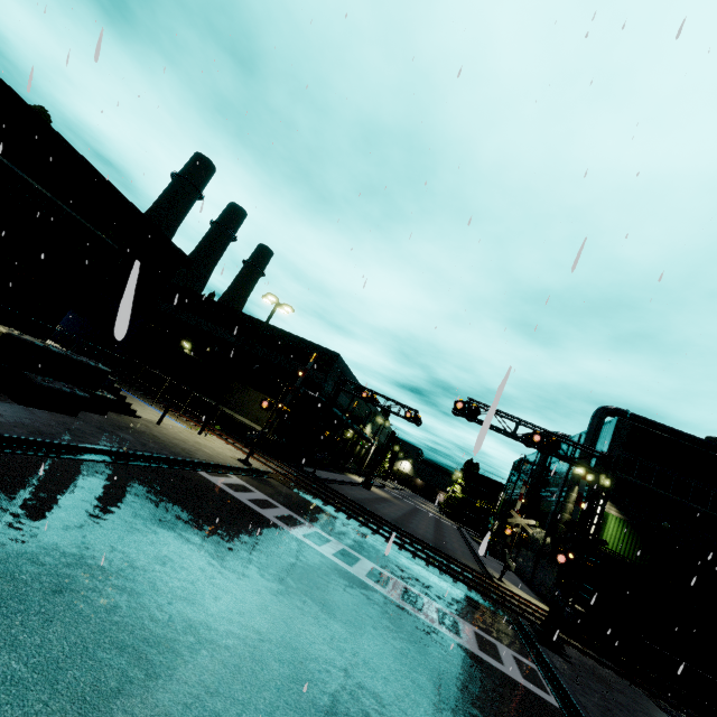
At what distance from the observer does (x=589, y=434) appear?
94.2ft

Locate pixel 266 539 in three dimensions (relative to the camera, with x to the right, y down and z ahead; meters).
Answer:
(-2.98, 5.84, 11.56)

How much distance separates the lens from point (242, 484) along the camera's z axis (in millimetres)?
16891

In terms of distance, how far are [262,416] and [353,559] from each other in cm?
1697

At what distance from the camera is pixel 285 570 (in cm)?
998

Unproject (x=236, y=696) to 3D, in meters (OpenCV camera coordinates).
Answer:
(-1.72, 4.79, 5.09)

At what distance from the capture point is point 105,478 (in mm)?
9875

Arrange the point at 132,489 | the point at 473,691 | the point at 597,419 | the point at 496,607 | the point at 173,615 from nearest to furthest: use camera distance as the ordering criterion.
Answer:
the point at 173,615 < the point at 473,691 < the point at 132,489 < the point at 496,607 < the point at 597,419

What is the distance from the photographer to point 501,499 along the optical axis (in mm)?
62812

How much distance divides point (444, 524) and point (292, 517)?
48083 millimetres

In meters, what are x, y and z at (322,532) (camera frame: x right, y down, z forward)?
(-1.60, 7.66, 15.76)

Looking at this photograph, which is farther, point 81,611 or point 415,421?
point 415,421

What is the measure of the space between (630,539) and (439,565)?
589 inches

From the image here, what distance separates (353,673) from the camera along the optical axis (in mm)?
6977

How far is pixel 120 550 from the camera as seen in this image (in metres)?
7.03

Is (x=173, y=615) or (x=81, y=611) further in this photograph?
(x=173, y=615)

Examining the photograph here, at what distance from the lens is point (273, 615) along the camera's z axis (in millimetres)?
7539

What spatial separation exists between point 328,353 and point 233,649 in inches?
1157

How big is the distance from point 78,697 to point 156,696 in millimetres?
876

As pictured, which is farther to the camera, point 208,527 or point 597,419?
point 597,419

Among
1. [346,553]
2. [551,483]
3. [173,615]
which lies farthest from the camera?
[551,483]

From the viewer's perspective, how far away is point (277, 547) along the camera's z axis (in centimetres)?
1140

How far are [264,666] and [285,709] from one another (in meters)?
0.82
